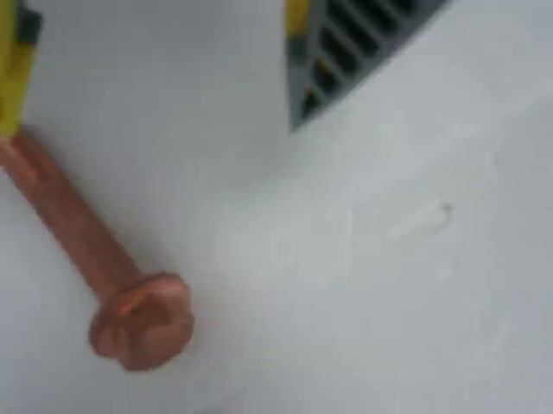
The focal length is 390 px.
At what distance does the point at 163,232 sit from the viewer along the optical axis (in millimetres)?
169

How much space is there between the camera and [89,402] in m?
0.157

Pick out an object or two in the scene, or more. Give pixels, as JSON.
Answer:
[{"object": "bolt", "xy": [104, 267]}]

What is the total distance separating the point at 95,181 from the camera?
163mm

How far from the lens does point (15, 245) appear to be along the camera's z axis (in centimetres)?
15.3

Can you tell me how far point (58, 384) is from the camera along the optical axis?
154mm

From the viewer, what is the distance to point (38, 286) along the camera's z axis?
6.07 inches

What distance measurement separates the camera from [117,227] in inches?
6.46

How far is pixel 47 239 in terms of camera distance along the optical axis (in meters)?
0.156
